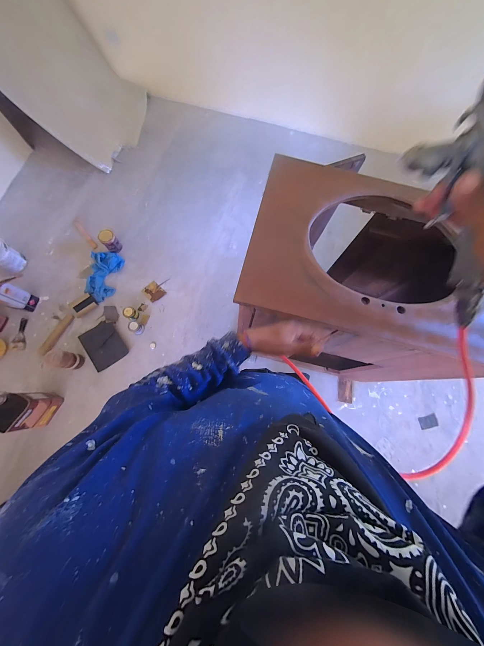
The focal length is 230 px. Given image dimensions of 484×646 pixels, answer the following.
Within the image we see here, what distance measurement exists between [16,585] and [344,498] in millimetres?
175

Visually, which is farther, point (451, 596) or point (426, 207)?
point (426, 207)

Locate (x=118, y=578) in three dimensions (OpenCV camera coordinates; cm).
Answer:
(-6.4, 13.1, 11.7)

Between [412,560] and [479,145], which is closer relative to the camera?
[412,560]

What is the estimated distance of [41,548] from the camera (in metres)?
0.119

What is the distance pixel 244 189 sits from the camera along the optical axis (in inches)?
80.34

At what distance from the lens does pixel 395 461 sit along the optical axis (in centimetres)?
148.2

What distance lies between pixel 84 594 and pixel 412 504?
0.245 meters

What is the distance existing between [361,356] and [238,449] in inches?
30.50

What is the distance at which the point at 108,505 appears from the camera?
14.1 cm

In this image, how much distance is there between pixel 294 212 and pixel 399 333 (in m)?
0.489

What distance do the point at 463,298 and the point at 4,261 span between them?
252.4cm

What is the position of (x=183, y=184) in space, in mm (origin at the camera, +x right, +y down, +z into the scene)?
(-554, -1305, 2148)

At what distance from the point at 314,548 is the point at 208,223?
6.661 ft

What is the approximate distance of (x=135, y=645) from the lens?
100 mm

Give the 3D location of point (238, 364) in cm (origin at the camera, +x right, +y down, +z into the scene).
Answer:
(-0.6, 7.5, 41.8)

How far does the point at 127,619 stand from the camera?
10.8 centimetres

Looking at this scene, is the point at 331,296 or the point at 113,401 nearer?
the point at 113,401

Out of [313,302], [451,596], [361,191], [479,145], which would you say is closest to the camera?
[451,596]

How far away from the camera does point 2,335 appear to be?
1.592 metres

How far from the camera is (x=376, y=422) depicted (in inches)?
59.52

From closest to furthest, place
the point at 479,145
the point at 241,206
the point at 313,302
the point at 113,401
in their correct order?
1. the point at 479,145
2. the point at 113,401
3. the point at 313,302
4. the point at 241,206

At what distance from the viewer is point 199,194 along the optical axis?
2.065 meters
